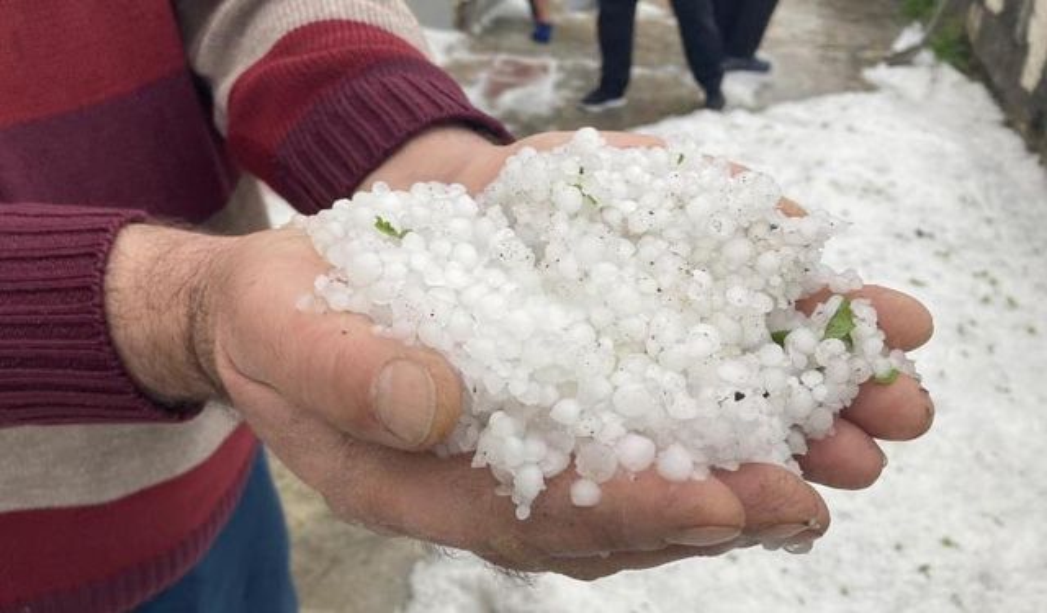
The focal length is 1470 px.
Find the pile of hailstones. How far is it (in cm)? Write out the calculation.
Position in the image: (611, 311)
Edge pixels: (296, 223), (910, 370)
Apparent size = sqrt((910 - 296)^2 + (370 - 223)^2) = 631 px
Actual size: about 15.5 cm
Depth = focal length * actual size / apparent size = 1470 * 15.5 / 631 = 36.1 cm
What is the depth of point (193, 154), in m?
0.436
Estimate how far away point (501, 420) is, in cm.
32.9
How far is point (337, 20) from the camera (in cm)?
43.5
